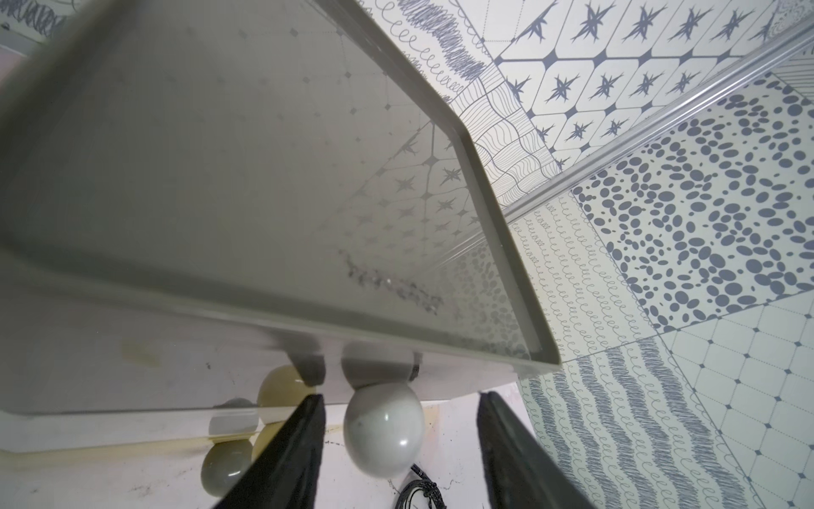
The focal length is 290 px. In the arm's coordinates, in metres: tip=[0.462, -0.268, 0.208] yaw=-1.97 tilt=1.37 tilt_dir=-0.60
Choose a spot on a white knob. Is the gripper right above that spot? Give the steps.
White knob: pixel (383, 427)
Going straight down, the gripper lands at: (401, 409)
Offset right in the picture: about -0.005 m
Offset up in the picture: about -0.005 m
Picture right, in the arm's axes = (cos(yaw), sin(yaw)) = (cos(-1.97), sin(-1.97)) = (-0.389, -0.921)
Picture up, in the arm's axes = (-sin(yaw), cos(yaw)) = (0.921, -0.389)
Move = offset right * picture right + offset up * picture up = -0.005 * (-0.389, -0.921) + (-0.005) * (0.921, -0.389) = (-0.003, 0.007) m
New position = tip + move = (0.462, -0.268) + (-0.003, 0.007) = (0.459, -0.261) m
Length of the move = sqrt((-0.003)^2 + 0.007^2) = 0.008 m
Lined up (within 0.02 m)? 0.008 < 0.02, so yes
